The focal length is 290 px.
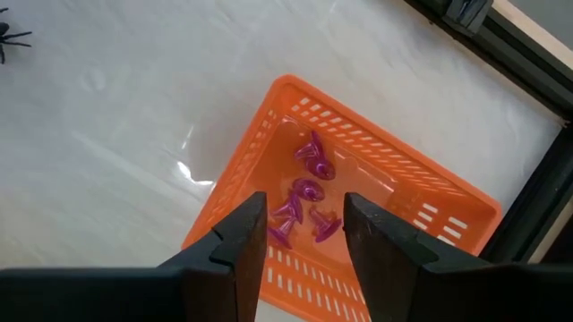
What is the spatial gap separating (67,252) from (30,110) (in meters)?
0.098

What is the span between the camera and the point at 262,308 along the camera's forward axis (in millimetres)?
221

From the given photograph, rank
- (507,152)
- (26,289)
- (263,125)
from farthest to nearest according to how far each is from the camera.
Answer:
(507,152)
(263,125)
(26,289)

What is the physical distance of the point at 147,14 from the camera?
0.185m

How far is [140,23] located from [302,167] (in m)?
0.142

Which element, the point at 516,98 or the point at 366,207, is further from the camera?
the point at 516,98

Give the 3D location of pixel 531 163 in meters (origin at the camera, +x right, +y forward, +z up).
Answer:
(0.195, 0.228, -0.003)

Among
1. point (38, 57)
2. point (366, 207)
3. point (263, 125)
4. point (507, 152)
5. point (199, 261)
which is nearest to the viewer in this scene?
point (199, 261)

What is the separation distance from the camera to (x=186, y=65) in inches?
7.56

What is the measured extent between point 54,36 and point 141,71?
55 millimetres

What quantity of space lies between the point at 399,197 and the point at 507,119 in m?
0.103

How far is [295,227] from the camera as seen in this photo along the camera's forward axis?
8.30 inches

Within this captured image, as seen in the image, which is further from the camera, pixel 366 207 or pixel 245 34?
pixel 245 34

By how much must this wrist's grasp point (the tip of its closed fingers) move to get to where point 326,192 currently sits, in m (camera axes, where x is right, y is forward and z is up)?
(0.020, 0.102, -0.006)

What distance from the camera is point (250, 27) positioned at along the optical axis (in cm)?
19.3

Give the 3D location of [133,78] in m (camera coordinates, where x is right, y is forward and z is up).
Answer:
(-0.099, 0.189, 0.053)

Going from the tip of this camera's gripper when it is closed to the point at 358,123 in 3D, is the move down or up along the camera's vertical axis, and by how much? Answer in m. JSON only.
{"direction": "up", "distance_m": 0.037}

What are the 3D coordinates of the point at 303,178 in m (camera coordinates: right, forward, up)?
(0.014, 0.207, -0.014)

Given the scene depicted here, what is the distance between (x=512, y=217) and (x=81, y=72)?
0.329 m

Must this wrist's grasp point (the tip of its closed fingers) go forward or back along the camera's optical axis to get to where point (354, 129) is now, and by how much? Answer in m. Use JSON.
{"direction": "forward", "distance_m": 0.055}

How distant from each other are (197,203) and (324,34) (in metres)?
0.147

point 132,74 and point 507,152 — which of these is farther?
point 507,152

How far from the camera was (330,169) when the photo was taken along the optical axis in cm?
20.8

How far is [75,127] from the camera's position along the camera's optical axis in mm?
190

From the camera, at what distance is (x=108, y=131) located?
192mm

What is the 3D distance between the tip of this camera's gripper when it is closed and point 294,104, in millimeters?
85

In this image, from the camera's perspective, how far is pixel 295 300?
16.9cm
